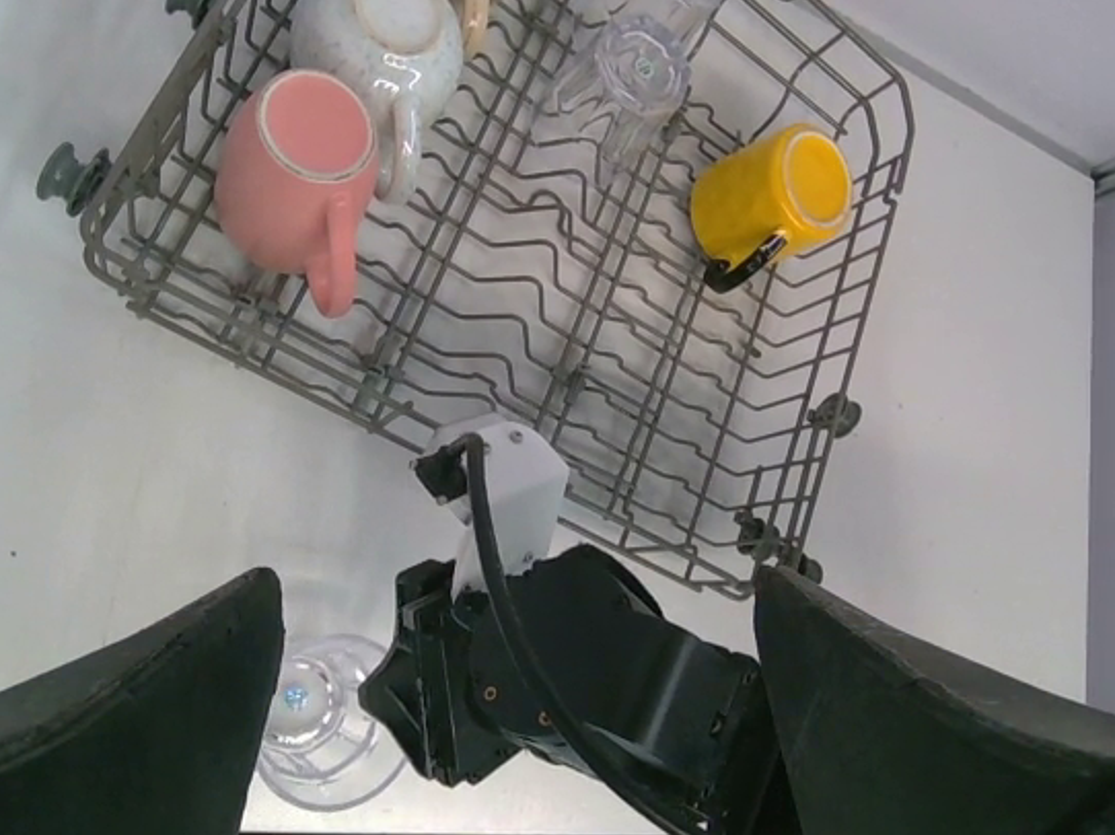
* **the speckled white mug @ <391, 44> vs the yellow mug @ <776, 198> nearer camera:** The speckled white mug
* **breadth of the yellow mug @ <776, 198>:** 11.4 cm
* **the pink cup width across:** 8.1 cm
